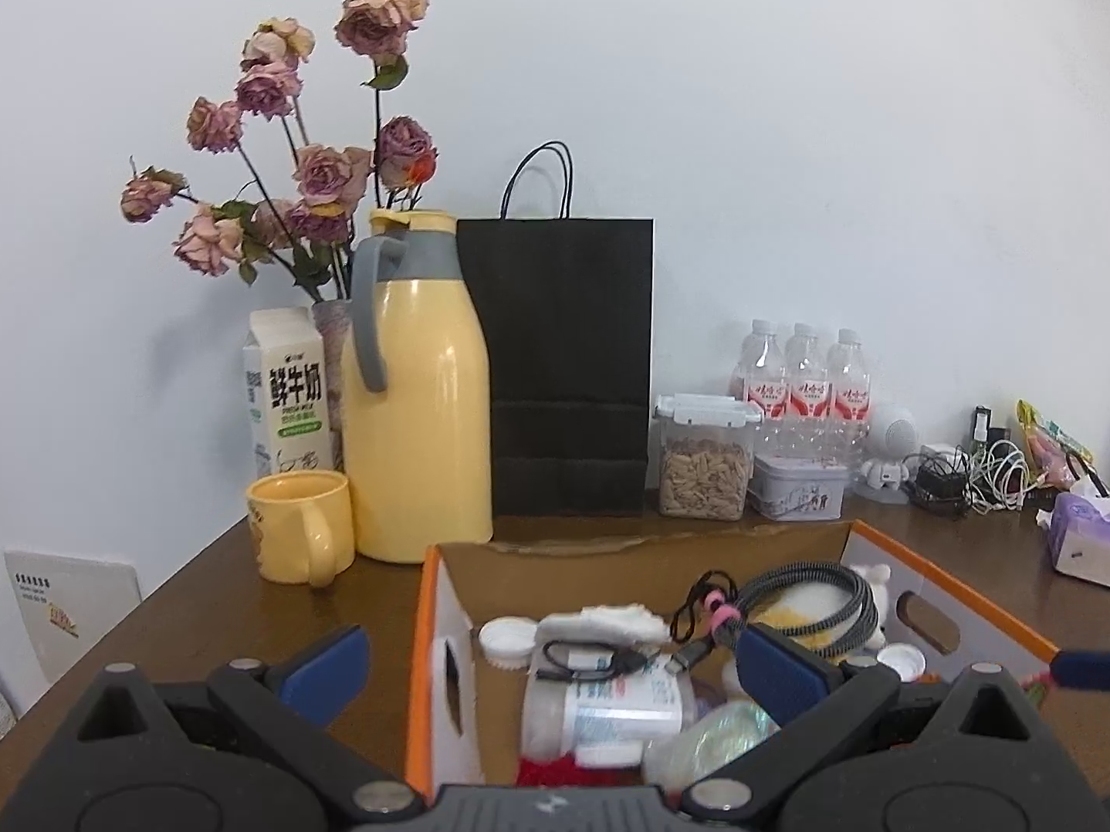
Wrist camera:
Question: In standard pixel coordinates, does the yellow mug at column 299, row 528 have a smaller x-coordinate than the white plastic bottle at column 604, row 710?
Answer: yes

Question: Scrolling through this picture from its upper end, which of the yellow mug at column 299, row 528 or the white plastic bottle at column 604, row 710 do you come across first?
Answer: the yellow mug

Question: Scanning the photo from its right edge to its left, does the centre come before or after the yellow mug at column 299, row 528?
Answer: before

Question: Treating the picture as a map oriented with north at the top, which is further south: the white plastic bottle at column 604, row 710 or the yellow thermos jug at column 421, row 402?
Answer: the white plastic bottle

